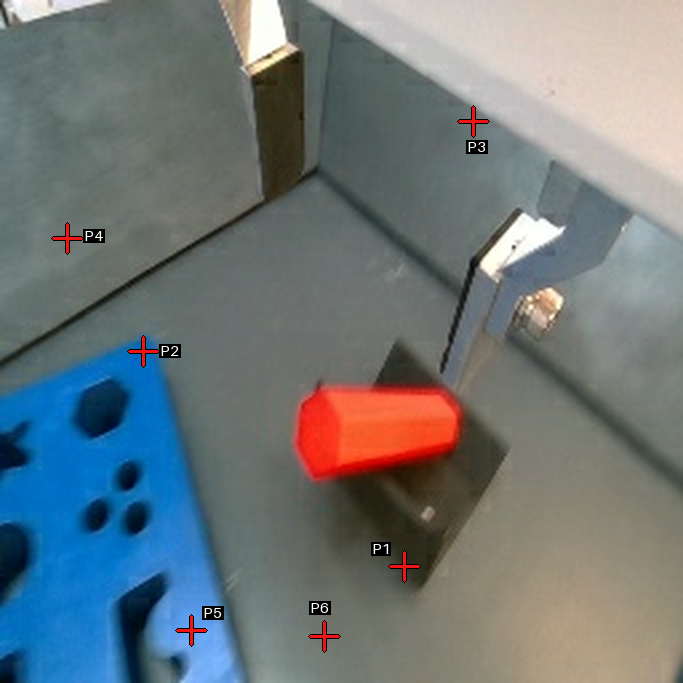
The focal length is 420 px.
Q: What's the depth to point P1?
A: 0.316 m
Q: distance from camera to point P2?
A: 0.351 m
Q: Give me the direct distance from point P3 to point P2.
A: 0.398 m
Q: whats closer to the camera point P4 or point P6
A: Point P6
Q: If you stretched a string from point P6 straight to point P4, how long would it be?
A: 0.375 m
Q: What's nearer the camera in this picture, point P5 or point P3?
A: Point P5
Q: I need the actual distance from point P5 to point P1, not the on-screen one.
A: 0.155 m
